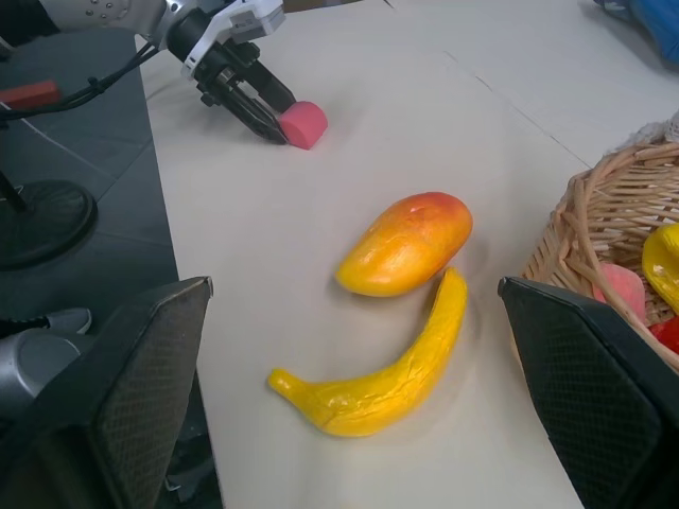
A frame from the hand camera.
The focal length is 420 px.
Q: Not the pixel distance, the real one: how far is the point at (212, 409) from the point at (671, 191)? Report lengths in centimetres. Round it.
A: 34 cm
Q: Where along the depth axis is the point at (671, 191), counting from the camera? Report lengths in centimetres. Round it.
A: 28 cm
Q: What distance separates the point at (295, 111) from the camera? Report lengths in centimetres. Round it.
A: 41 cm
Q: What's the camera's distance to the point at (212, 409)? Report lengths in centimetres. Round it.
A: 26 cm
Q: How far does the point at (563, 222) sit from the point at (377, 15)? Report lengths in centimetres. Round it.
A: 51 cm
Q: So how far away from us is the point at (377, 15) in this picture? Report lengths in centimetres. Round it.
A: 62 cm
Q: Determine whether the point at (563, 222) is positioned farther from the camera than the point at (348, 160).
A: no
